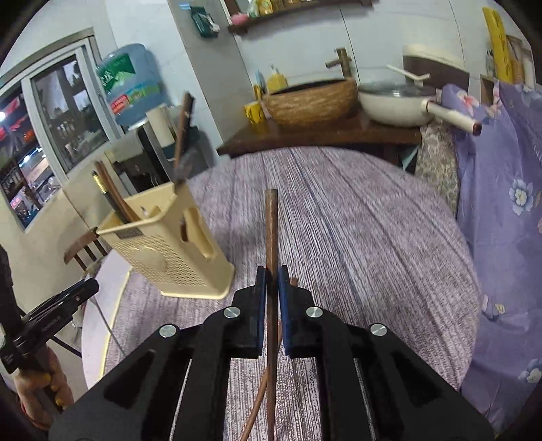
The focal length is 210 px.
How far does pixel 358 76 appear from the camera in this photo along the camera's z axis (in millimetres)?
770

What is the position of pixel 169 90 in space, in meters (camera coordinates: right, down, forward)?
(-0.486, -0.613, 0.769)

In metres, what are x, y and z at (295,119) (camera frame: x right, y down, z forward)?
(0.085, -0.350, 0.671)

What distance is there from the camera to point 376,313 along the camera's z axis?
0.193m

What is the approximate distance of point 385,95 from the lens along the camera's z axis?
45.4 centimetres

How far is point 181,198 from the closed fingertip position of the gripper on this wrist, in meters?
0.134

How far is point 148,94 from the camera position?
0.673m

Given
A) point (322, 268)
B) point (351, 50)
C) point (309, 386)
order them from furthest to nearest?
point (351, 50), point (322, 268), point (309, 386)

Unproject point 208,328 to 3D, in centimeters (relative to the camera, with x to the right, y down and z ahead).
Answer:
(-2.3, 4.0, 6.7)

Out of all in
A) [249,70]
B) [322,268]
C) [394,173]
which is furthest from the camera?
[249,70]

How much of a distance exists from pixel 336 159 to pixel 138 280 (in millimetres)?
512

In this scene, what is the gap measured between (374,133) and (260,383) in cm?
66.0

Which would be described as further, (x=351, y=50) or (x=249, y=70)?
(x=249, y=70)

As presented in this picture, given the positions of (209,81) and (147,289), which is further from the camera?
(209,81)

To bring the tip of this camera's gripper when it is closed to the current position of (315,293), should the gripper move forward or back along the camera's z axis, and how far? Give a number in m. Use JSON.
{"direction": "forward", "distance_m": 0.109}

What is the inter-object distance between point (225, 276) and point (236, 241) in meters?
0.084

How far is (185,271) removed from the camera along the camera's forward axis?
9.23 inches

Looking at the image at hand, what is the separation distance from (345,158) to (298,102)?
0.970ft

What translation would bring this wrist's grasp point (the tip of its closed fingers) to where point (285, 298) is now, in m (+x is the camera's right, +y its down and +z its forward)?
(0.005, 0.000, -0.038)

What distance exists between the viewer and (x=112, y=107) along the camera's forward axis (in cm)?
62.8

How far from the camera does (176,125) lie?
821 millimetres

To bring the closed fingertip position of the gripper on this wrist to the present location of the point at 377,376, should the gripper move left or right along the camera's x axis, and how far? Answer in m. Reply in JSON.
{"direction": "right", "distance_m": 0.033}

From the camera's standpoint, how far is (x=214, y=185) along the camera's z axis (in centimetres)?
54.5

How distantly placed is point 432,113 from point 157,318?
782mm

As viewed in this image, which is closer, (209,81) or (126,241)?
(126,241)

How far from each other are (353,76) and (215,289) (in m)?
1.049

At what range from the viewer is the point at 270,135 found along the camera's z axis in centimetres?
74.8
